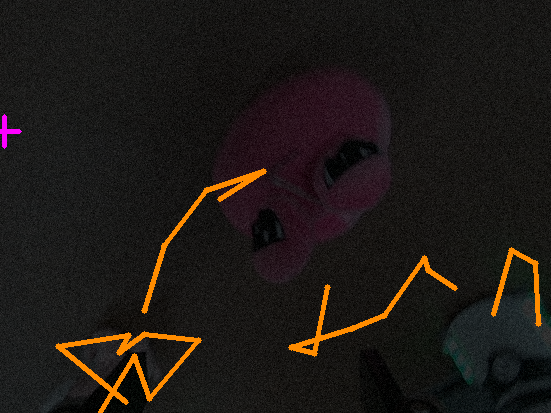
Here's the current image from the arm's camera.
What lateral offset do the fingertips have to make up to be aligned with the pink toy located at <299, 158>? Close to 2.9 cm to the right.
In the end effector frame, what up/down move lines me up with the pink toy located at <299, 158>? 9.7 cm up in the tool frame.
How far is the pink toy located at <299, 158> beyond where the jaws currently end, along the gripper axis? Approximately 13.1 cm.
